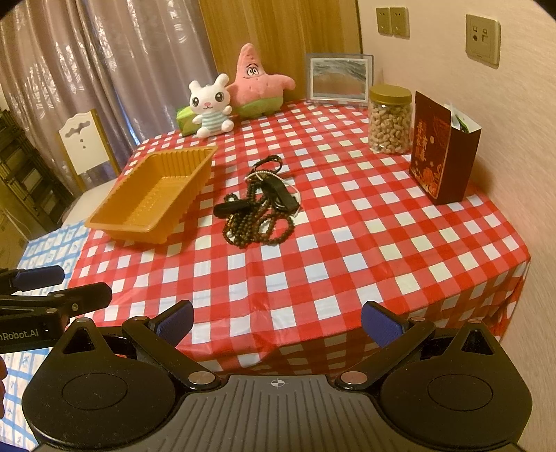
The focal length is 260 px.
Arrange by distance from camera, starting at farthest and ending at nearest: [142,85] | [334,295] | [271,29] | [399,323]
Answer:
[142,85] → [271,29] → [334,295] → [399,323]

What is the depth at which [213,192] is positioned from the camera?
527 millimetres

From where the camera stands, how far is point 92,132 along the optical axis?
4.029 feet

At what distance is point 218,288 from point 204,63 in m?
1.576

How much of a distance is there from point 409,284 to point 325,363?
152mm

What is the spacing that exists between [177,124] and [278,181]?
4.964 ft

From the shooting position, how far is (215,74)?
1.394m

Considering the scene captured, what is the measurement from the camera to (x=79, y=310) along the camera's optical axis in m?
0.131

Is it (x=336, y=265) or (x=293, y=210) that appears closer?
(x=336, y=265)

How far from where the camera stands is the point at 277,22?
62.0cm

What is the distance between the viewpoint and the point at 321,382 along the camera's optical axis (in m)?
0.056

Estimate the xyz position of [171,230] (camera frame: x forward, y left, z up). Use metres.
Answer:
(0.445, 0.194, 0.018)

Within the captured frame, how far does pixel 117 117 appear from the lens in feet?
4.641

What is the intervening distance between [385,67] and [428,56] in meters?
0.236

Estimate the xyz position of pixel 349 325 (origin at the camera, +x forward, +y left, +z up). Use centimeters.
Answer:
(28.4, -8.3, -9.9)

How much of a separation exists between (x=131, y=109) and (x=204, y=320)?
1.775m

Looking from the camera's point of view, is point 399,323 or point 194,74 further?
point 194,74

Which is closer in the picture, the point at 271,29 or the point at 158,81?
the point at 271,29

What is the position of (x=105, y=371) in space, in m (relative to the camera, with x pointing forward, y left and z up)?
(0.050, 0.045, -0.034)

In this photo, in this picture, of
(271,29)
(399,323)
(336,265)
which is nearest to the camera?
(399,323)

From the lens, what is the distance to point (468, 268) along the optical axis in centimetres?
29.4

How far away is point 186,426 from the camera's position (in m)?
0.040

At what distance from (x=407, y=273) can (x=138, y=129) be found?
1908mm
